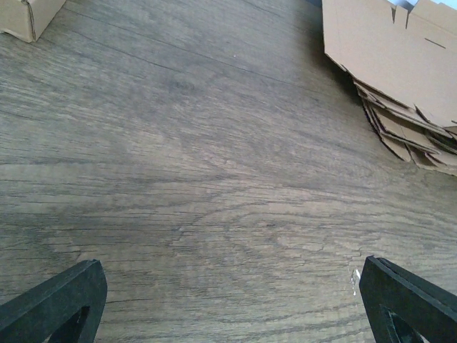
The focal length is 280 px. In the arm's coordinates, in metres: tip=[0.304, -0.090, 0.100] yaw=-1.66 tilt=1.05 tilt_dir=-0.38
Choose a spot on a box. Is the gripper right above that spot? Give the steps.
Box: pixel (24, 18)
Spot straight below the gripper: (165, 304)
Error right in the picture ~ -0.122 m
Error up in the picture ~ 0.166 m
Picture right, in the arm's axes = (cos(yaw), sin(yaw)) = (cos(-1.66), sin(-1.66)) = (-0.089, -0.996)
Picture up, in the arm's axes = (-sin(yaw), cos(yaw)) = (0.996, -0.089)
Move = error right * picture right + error up * picture up = -0.122 * (-0.089, -0.996) + 0.166 * (0.996, -0.089) = (0.176, 0.107) m
Goal = tip + move = (0.304, -0.090) + (0.176, 0.107) = (0.480, 0.017) m
Distance to move = sqrt(0.176**2 + 0.107**2) = 0.206 m
Lined up (within 0.02 m)? 0.206 >= 0.02, so no
